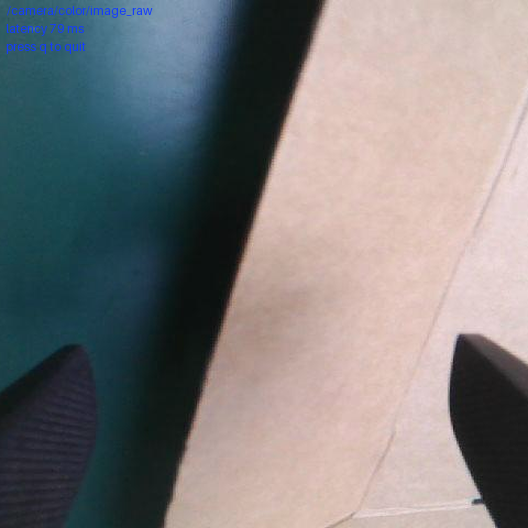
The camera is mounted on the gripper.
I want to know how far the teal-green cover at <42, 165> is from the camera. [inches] 5.5in
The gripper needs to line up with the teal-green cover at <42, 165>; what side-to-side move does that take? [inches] left 2.3in
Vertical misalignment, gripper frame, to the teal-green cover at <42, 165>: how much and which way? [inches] up 1.6in
